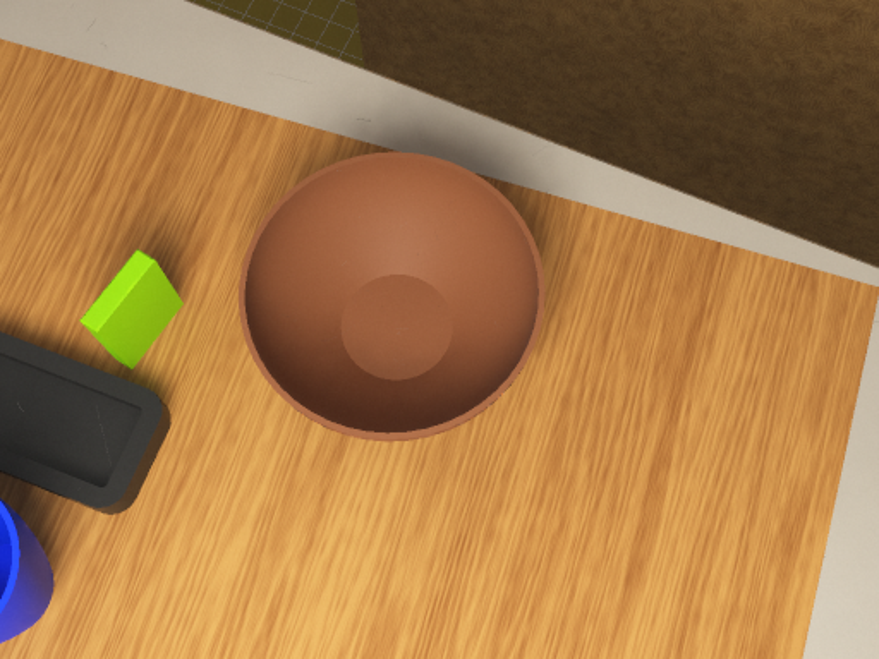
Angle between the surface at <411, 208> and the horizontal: 50 deg
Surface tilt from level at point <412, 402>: 40 deg
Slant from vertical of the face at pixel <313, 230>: 36 deg
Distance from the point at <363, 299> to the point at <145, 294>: 91 mm
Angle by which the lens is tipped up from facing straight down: 19 deg
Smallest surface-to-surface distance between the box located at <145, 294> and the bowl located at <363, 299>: 33 mm
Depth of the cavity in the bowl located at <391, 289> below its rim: 44 mm
